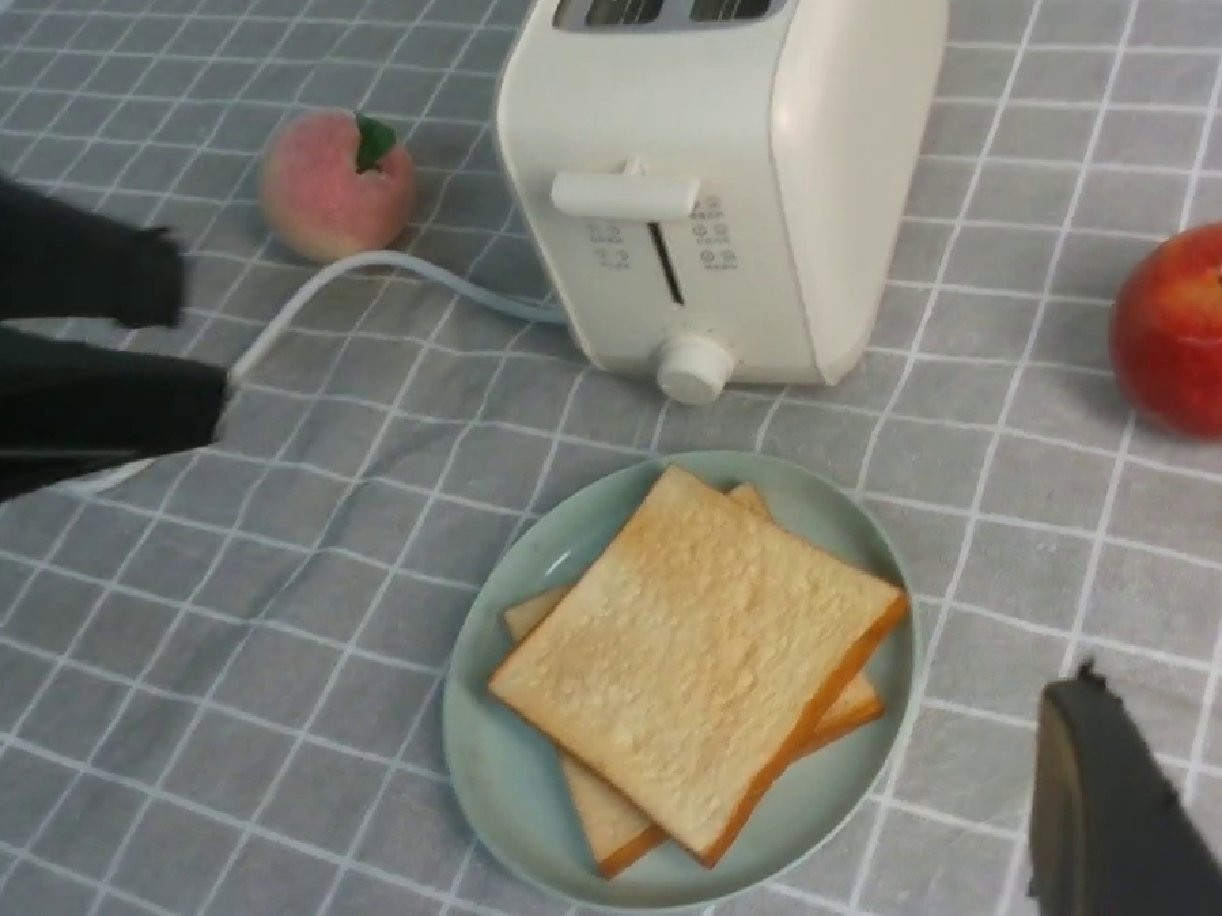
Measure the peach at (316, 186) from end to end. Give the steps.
True size ≈ 7.9 cm
Edge pixels: (261, 201), (411, 163)
Apparent size = √((411 − 261)² + (201 − 163)²) = 155 px
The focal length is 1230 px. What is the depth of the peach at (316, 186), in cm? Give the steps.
Depth = focal length × true size / apparent size = 1230 × 7.9 / 155 = 62.7 cm
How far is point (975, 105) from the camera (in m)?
0.62
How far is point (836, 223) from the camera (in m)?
0.46
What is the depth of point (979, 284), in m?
0.56
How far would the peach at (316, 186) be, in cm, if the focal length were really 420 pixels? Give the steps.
Depth = focal length × true size / apparent size = 420 × 7.9 / 155 = 21.4 cm
